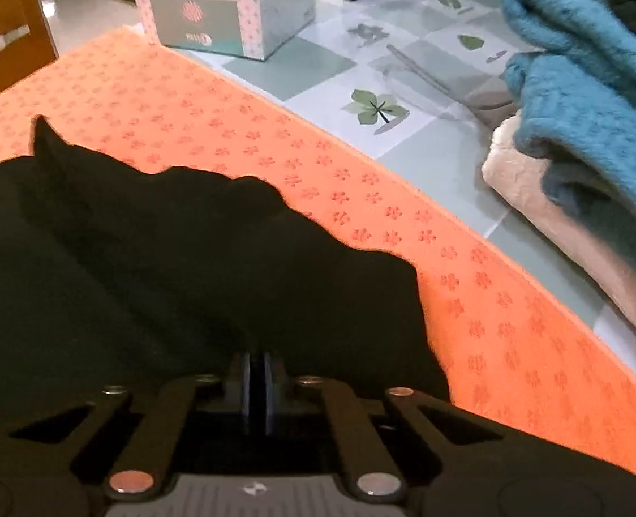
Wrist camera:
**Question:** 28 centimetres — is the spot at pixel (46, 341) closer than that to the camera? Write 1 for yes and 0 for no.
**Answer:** 1

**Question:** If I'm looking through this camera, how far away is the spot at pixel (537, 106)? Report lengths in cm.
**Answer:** 18.9 centimetres.

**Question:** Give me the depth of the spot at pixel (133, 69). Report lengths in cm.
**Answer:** 38.0 centimetres.

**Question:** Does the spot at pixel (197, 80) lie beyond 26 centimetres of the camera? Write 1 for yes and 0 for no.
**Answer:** 1

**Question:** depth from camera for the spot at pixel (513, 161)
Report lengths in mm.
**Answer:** 247 millimetres.

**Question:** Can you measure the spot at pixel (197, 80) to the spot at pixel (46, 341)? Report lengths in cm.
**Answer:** 27.6 centimetres.

